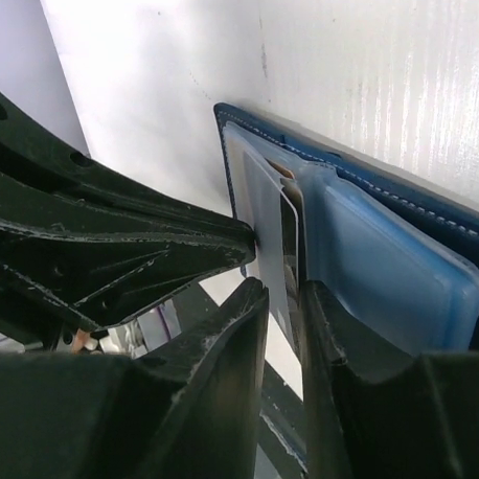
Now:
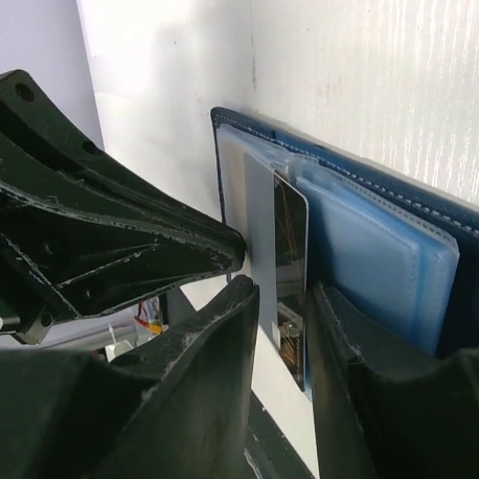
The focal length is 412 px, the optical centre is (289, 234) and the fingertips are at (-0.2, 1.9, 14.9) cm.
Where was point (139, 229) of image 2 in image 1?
[151, 240]
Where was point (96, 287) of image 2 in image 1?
[111, 296]
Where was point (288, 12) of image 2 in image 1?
out of view
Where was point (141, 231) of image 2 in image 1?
[153, 242]
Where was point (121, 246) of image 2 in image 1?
[132, 256]
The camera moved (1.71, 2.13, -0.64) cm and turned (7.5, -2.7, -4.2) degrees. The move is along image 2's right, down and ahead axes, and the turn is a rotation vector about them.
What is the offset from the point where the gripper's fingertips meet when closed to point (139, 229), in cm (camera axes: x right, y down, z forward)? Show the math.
Same point in image 1: (151, 240)
Lens distortion: small
Without the rotation = (151, 240) rotated by (-7.5, 2.7, 4.2) degrees = (169, 284)
Parallax in y = 284 - 229 = 55 px
Pixels from centre = 284 - 234 = 50 px
Depth = (focal length * move down - pixels from centre * move ahead) / parallax = (412 * 2.13 - 50 * (-0.64)) / 55 = (877.56 - (-32)) / 55 = 909.56 / 55 = 16.5 cm
Right of the camera = (x - centre x) * depth / focal length = (139 - 289) * 16.5 / 412 = -6.0 cm
Down from the camera = (y - centre y) * depth / focal length = (229 - 234) * 16.5 / 412 = -0.2 cm
From the fingertips = (right, down, depth) - fingertips = (-6.0, -0.2, 16.5) - (-0.2, 1.9, 14.9) = (-5.8, -2.1, 1.6) cm
Between the fingers? no
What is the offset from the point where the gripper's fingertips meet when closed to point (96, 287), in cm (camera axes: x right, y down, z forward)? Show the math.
Same point in image 1: (111, 296)
Lens distortion: small
Without the rotation = (111, 296) rotated by (-7.5, 2.7, 4.2) degrees = (123, 338)
Parallax in y = 338 - 287 = 51 px
Pixels from centre = 338 - 234 = 104 px
Depth = (focal length * move down - pixels from centre * move ahead) / parallax = (412 * 2.13 - 104 * (-0.64)) / 51 = (877.56 - (-66.56)) / 51 = 944.12 / 51 = 18.5 cm
Right of the camera = (x - centre x) * depth / focal length = (96 - 289) * 18.5 / 412 = -8.7 cm
Down from the camera = (y - centre y) * depth / focal length = (287 - 234) * 18.5 / 412 = 2.4 cm
From the fingertips = (right, down, depth) - fingertips = (-8.7, 2.4, 18.5) - (-0.2, 1.9, 14.9) = (-8.5, 0.5, 3.6) cm
Between the fingers? no
